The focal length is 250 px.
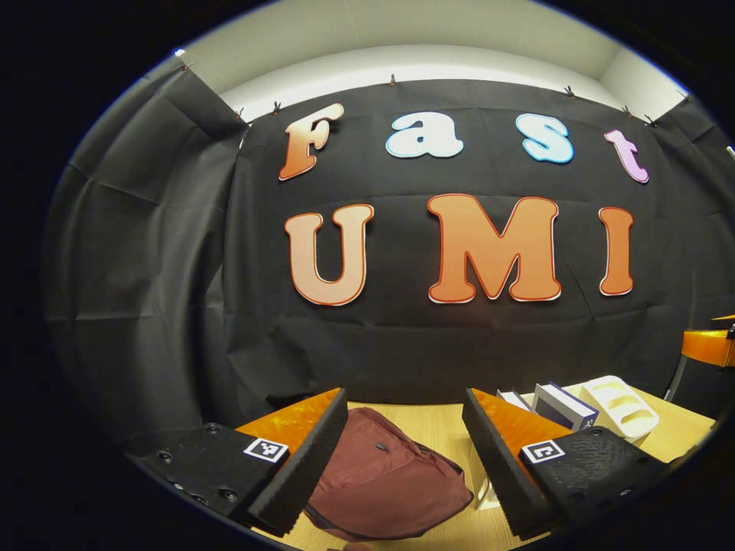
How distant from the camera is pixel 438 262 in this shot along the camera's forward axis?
606 mm

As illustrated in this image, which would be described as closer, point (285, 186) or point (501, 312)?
point (501, 312)

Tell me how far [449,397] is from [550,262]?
532 millimetres

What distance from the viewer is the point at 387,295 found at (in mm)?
629

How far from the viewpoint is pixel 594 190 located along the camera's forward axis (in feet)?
1.54

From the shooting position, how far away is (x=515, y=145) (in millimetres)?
545

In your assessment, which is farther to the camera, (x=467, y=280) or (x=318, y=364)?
(x=318, y=364)

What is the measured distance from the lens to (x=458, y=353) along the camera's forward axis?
0.60m

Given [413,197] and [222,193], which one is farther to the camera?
[222,193]

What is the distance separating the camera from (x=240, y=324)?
2.477ft

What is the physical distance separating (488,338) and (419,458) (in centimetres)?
40.1

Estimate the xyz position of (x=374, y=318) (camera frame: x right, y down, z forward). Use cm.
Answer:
(1.6, 13.0, 64.0)

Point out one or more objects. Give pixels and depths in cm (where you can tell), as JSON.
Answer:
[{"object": "dark red schoolbag", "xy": [386, 477]}, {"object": "table", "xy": [444, 431], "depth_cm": 47.3}]

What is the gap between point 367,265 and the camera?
0.64 metres

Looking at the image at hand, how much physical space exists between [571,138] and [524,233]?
0.50m

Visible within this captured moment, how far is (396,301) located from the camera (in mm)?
625

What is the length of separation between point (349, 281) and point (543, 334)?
0.58 metres

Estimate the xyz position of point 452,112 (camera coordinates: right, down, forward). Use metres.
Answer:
(0.251, -0.622, 0.604)
